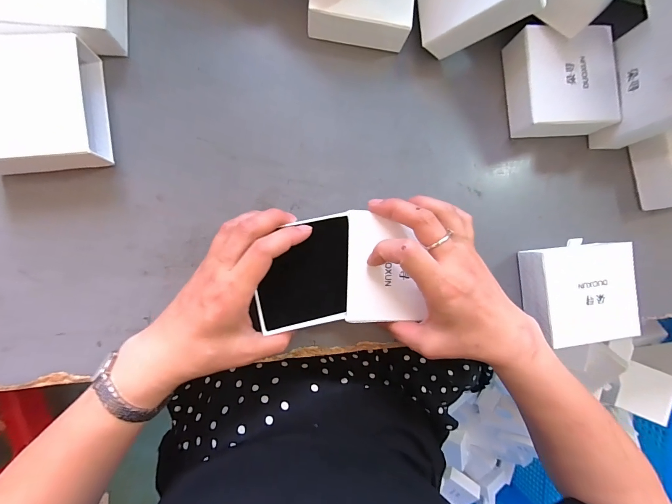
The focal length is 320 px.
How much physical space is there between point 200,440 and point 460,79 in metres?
0.453

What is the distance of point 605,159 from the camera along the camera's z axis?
0.344 m

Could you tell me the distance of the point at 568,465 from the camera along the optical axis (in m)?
0.257

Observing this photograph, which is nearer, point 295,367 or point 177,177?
point 177,177

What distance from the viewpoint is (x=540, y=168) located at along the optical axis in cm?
33.9

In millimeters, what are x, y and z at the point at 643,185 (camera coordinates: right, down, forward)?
(325, -70, 336)

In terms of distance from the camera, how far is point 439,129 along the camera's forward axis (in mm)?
316

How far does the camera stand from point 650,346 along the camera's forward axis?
25.87 inches

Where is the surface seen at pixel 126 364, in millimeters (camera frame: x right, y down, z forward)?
(-153, 82, 232)

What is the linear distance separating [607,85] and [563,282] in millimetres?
193

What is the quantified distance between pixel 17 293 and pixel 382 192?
1.080 ft

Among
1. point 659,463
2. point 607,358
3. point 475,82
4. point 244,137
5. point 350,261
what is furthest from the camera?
point 659,463

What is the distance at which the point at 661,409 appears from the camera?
0.597 m

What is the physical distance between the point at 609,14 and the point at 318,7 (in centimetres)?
28.7

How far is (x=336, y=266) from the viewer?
283mm

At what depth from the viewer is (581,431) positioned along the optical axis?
0.245m

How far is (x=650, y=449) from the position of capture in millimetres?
671

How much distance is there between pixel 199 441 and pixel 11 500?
13.8cm

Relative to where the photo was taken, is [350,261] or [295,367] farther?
[295,367]

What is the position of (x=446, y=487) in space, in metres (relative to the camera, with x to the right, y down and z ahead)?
(0.322, 0.684, 0.923)

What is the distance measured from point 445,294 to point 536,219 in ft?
0.608

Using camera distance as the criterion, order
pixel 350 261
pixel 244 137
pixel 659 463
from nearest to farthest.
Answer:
pixel 350 261, pixel 244 137, pixel 659 463

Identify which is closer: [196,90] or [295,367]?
[196,90]
